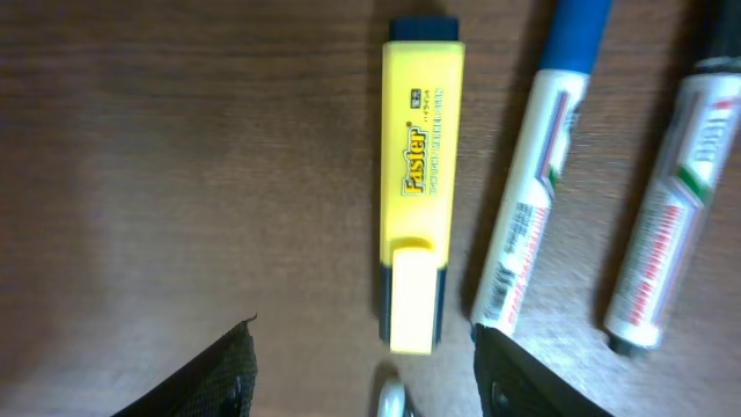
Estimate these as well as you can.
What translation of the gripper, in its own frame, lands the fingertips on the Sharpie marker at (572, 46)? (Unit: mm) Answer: right 62 mm / up 68 mm / forward 52 mm
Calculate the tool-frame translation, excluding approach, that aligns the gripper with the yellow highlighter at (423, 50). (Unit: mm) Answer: right 17 mm / up 67 mm
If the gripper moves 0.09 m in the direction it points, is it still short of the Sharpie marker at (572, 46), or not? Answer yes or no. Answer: no
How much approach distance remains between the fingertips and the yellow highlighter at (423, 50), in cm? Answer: 5.4 cm
